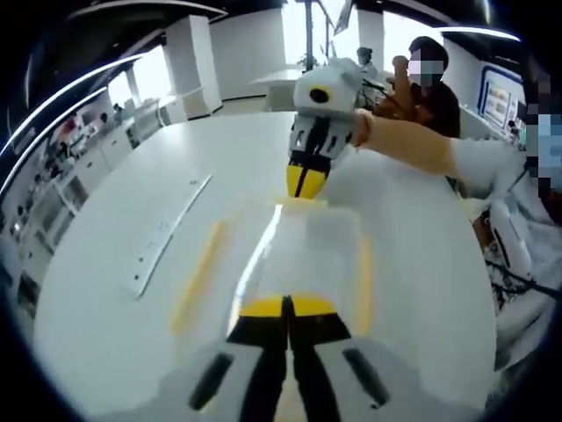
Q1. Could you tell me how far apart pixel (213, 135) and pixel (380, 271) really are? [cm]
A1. Approximately 61.8 cm

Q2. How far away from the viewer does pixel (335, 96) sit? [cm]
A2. Approximately 18.3 cm

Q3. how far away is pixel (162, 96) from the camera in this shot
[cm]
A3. Approximately 335.7 cm

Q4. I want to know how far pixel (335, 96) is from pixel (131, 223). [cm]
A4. Approximately 44.7 cm

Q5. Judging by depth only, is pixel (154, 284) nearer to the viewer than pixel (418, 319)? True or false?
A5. False

